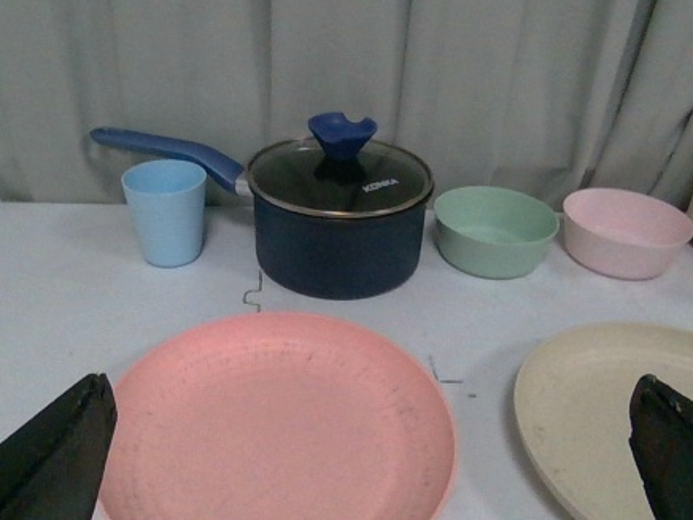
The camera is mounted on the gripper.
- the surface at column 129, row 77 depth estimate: 0.585 meters
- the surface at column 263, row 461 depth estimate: 0.409 meters
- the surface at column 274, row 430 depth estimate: 0.432 meters
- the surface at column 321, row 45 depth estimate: 0.583 meters
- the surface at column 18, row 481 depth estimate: 0.072 meters
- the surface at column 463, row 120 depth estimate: 0.635 meters
